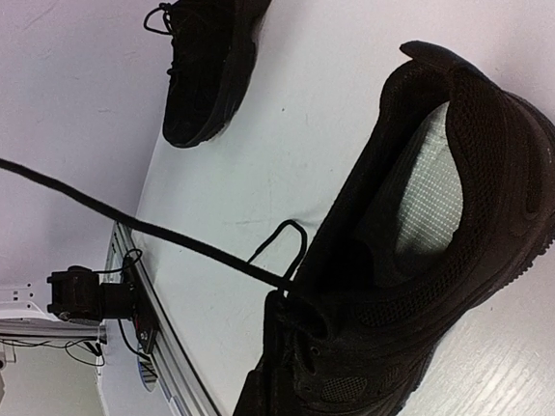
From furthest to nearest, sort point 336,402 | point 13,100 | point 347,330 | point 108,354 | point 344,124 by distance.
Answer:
point 108,354 > point 13,100 > point 344,124 > point 336,402 > point 347,330

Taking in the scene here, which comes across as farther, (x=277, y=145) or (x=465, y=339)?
(x=277, y=145)

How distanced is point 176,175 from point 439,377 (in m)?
0.45

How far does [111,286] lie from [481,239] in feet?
1.77

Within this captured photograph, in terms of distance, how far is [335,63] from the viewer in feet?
0.89

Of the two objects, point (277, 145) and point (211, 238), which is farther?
point (211, 238)

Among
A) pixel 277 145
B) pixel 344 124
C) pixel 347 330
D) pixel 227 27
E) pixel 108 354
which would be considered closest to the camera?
pixel 347 330

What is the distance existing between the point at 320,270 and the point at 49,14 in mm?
596

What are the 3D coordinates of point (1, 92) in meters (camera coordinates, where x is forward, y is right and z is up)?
(0.410, -0.472, 0.202)

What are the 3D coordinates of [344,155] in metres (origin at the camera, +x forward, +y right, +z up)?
(0.253, 0.052, 0.041)

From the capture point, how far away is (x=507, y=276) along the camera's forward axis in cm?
12.5

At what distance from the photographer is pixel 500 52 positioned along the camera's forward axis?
0.16 metres

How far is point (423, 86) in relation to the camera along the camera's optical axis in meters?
0.10

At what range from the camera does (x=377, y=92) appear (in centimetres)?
23.5

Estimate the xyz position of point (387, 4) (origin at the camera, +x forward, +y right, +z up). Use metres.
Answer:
(0.233, 0.093, 0.170)

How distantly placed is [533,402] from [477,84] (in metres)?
0.17

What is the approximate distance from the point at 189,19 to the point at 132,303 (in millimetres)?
440

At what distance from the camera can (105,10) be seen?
17.90 inches

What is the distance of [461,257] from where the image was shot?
0.319ft

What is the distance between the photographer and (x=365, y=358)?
121 mm

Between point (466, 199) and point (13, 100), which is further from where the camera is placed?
point (13, 100)

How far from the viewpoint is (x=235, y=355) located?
32.6cm

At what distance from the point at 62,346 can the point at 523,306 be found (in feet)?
2.92
